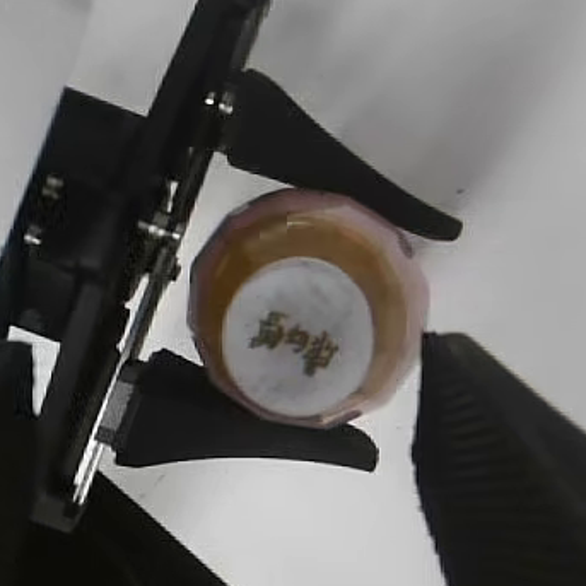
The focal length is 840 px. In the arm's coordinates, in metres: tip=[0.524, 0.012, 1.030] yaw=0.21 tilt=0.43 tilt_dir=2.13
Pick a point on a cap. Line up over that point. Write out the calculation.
Cap: at (299, 328)
Spot straight below the gripper: (257, 352)
Gap right in the image ≈ 0.008 m
Gap up in the image ≈ 0.005 m
Image right, in the arm's axes = (cos(yaw), sin(yaw)) = (cos(0.21), sin(0.21)) = (0.978, 0.208)
Image up, in the arm's axes = (-sin(yaw), cos(yaw)) = (-0.208, 0.978)
Move = gap right · image right + gap up · image up = 0.008 · (0.978, 0.208) + 0.005 · (-0.208, 0.978) = (0.007, 0.007) m
New position = tip + move = (0.524, 0.012) + (0.007, 0.007) = (0.531, 0.019) m
Length of the move = √(0.007² + 0.007²) = 0.010 m
Already lined up (within 0.02 m)? 0.010 < 0.02, so yes
